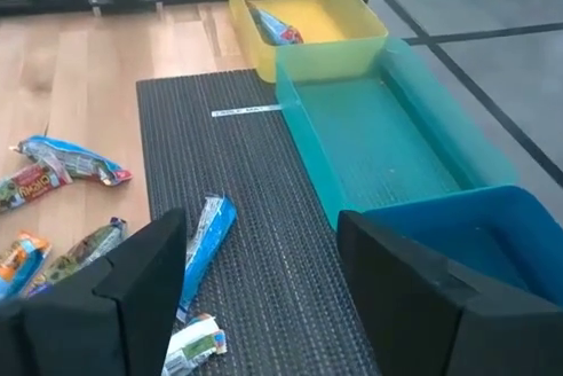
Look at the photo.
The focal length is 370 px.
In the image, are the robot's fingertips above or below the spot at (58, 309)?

above

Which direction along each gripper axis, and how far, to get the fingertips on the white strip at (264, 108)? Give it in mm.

right 40 millimetres; down 45 millimetres; forward 409 millimetres

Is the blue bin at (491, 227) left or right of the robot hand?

right

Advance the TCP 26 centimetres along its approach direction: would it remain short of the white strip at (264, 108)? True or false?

true

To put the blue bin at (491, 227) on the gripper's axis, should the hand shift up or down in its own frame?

down

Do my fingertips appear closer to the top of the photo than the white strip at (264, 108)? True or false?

false

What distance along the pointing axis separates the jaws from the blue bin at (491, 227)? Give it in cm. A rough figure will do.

25 centimetres

